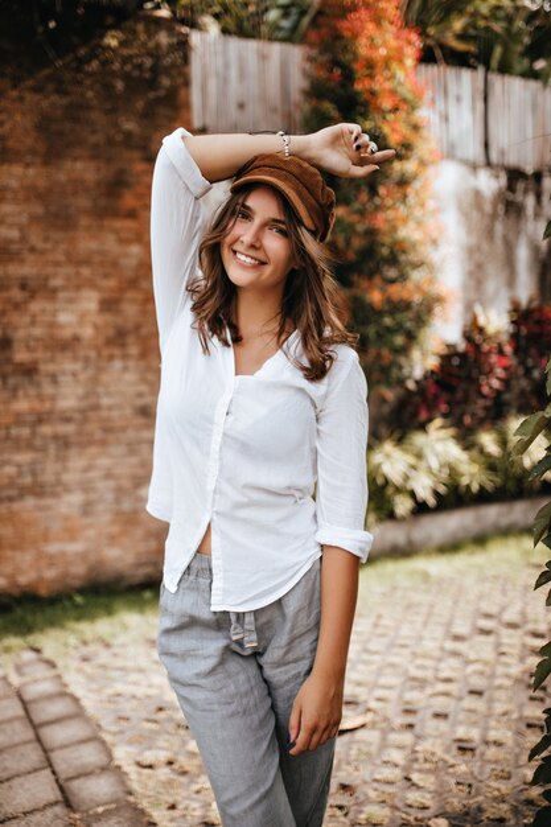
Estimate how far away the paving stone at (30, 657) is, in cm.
460.0
